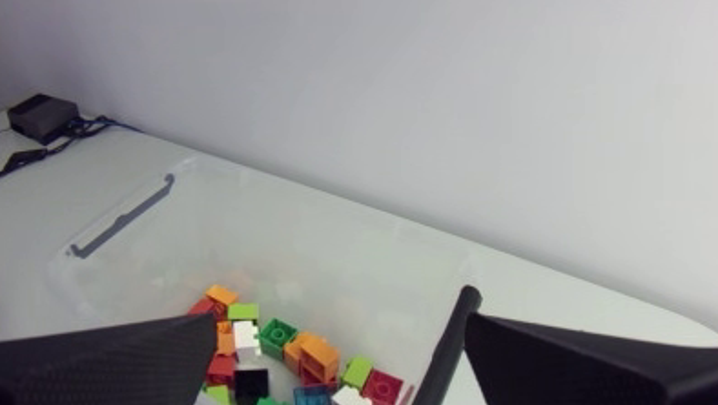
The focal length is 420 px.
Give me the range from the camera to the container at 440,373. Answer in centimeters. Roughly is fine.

20 cm

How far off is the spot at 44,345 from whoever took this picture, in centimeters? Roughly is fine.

6 cm

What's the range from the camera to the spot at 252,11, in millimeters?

535 mm

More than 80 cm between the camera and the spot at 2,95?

yes

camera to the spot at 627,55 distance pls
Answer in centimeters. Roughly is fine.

36 cm

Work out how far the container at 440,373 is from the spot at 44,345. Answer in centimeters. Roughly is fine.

19 cm

